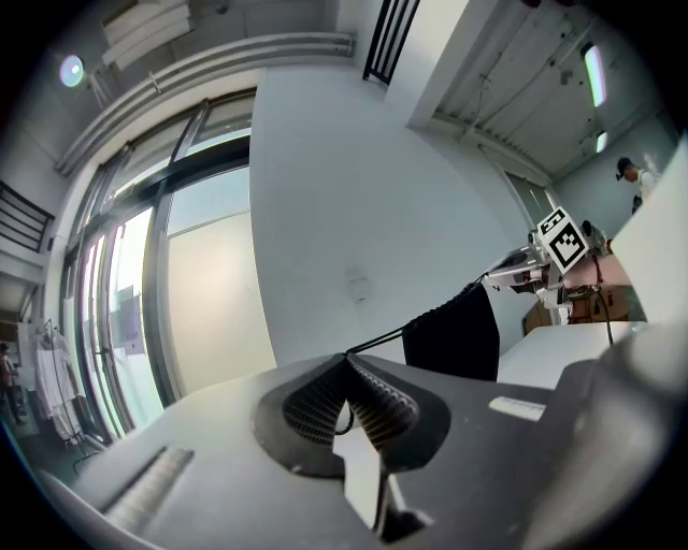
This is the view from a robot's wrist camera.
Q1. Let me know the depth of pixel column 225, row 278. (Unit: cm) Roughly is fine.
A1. 90 cm from the camera.

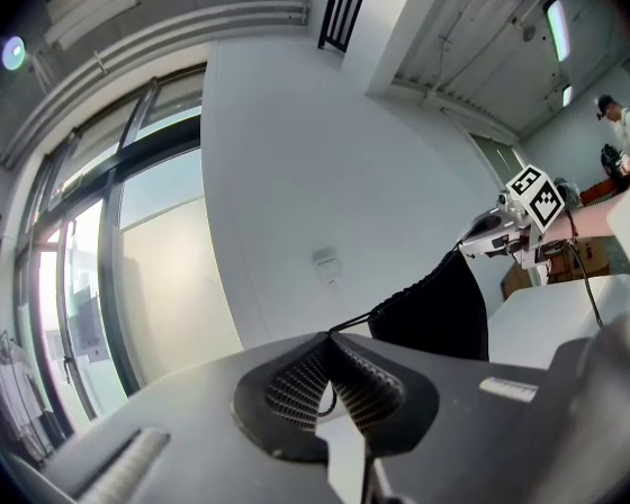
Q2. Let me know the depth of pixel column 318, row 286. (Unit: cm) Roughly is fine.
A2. 62 cm from the camera.

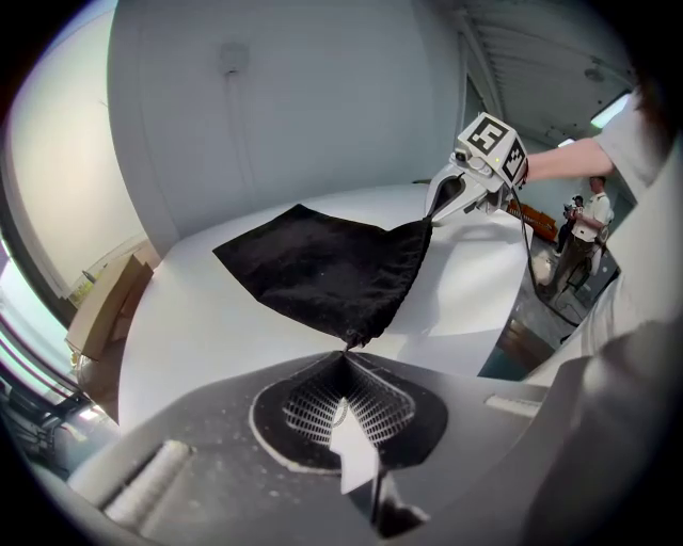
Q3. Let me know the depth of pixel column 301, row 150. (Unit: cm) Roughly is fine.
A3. 51 cm from the camera.

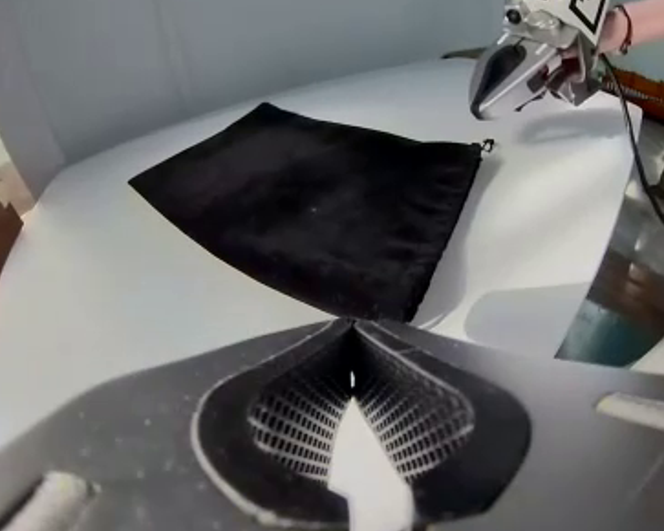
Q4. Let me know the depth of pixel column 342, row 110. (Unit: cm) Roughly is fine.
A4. 40 cm from the camera.

